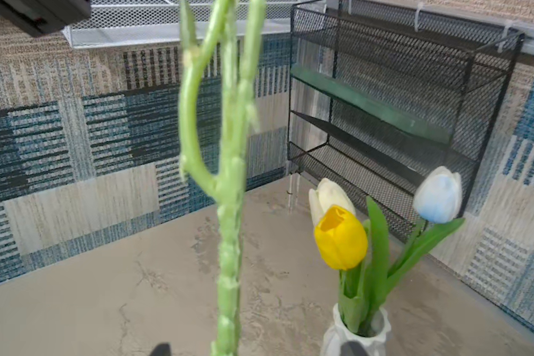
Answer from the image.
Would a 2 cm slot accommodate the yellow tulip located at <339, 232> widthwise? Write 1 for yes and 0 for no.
0

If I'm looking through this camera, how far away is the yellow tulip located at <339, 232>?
about 22.5 cm

